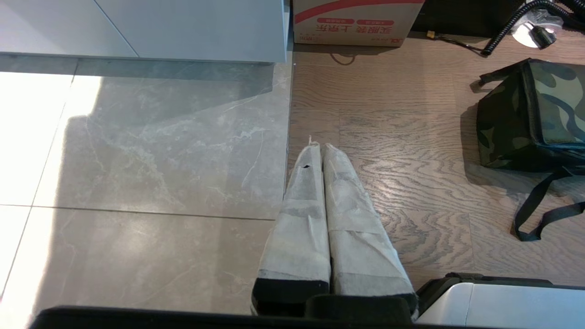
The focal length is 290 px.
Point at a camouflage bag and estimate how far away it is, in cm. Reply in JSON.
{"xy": [539, 114], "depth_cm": 56.1}
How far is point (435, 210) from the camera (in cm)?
69.0
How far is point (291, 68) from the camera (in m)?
0.81
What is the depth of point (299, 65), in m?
0.81
